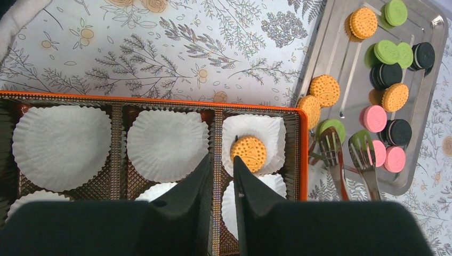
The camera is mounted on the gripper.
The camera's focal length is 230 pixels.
Prompt: With col = 1 - int(2 * x / width), which index would the pink cookie near (396,157) get, column 1 or column 0?
1) column 0 2) column 1
Response: 1)

Prompt: From the camera's view, which side of the pink cookie near (396,157) should I push, left or right, to slide it toward the paper cup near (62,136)?
1) left 2) right
Response: 2)

Prompt: If the paper cup is nudged a bit to the right in the camera view, does the horizontal gap between it and the orange cookie near (248,148) shrink?
1) no 2) yes
Response: 2)

Prompt: Would it be incorrect to say the paper cup sits farther from the lens than the pink cookie near (396,157)?
1) yes 2) no
Response: 1)

